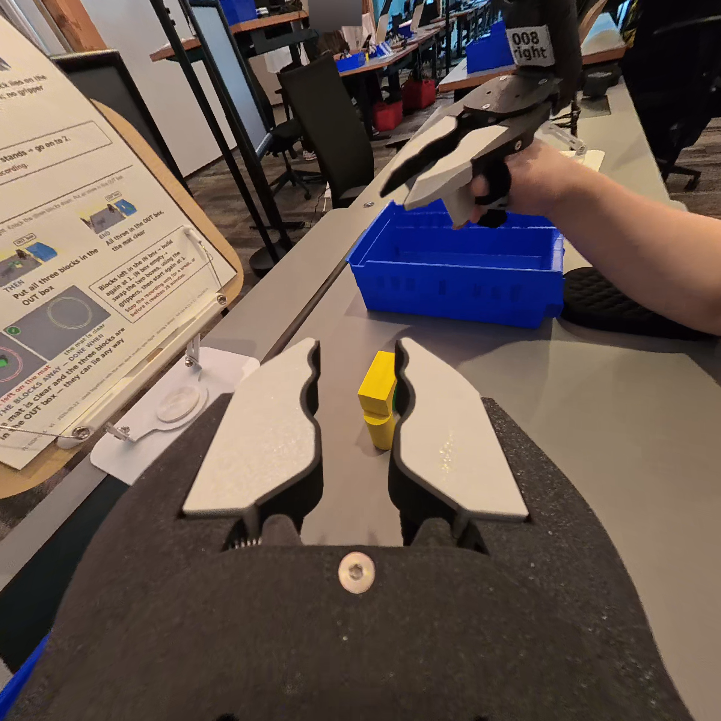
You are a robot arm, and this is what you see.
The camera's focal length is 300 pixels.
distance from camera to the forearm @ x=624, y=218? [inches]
approximately 12.6 inches
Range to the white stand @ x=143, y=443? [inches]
approximately 16.5 inches
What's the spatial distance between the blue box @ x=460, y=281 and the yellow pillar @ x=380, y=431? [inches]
approximately 9.1 inches
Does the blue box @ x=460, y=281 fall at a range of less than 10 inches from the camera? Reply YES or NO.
NO
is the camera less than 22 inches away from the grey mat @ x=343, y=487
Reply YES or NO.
YES
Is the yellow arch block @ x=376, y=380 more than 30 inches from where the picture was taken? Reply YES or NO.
NO
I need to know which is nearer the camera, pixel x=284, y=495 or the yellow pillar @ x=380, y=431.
pixel x=284, y=495
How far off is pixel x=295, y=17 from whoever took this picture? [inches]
approximately 78.1 inches
